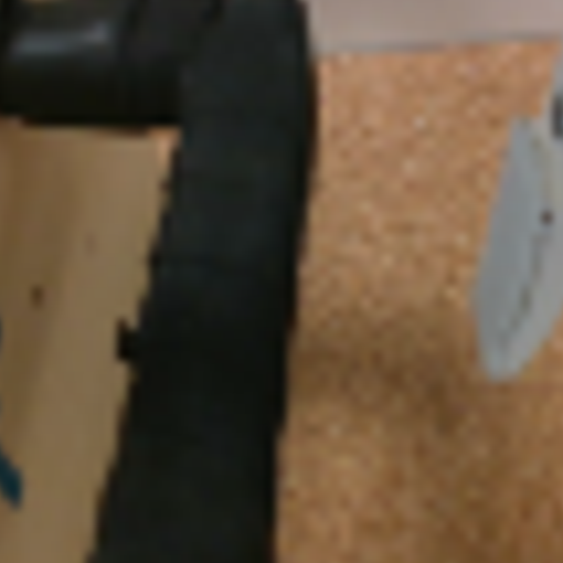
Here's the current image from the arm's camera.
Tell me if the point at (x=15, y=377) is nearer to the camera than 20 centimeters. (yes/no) No
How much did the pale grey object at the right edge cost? Can't tell from the photo.
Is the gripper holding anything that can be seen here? No object can clearly be seen held in a gripper in this view.
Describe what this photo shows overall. This is a blurry close-up with a thick black strip running from top to bottom. To its right is a speckled tan surface that looks like cork, with a pale grey pointed object at the right edge. To its left is a smoother light-brown surface with a small blue-teal mark near the bottom.
